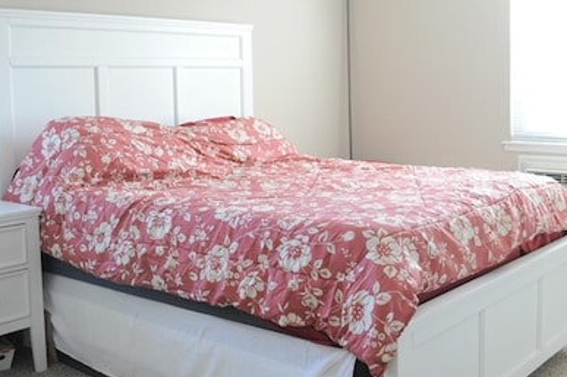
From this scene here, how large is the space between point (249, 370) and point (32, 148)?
1605 mm

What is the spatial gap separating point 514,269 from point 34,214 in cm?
191

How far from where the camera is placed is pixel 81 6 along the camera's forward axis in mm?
3813

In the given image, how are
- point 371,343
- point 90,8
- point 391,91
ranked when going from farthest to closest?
1. point 391,91
2. point 90,8
3. point 371,343

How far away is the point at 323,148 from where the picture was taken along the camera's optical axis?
17.5 feet

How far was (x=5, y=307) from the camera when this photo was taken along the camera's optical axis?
3.09 metres

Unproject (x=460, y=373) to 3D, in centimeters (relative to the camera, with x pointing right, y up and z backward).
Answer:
(57, -60, -242)

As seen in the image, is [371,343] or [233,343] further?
[233,343]

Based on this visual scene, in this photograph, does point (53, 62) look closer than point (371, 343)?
No

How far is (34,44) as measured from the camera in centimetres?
356

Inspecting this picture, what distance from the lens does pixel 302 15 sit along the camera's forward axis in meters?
5.05

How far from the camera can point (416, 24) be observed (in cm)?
501

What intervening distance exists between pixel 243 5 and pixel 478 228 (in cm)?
260

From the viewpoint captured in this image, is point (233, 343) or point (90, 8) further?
point (90, 8)

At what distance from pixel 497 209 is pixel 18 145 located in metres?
2.19

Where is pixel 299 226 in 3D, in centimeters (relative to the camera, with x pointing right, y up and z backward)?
(5, -12, -239)

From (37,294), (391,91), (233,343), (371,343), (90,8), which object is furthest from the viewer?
(391,91)

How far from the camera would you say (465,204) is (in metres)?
2.66

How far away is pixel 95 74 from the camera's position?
12.6 ft

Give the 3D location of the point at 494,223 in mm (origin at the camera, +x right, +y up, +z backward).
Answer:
(762, -128, -2666)

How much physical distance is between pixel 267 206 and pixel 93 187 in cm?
90

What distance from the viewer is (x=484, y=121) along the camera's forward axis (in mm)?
4756

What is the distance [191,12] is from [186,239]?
2070 millimetres
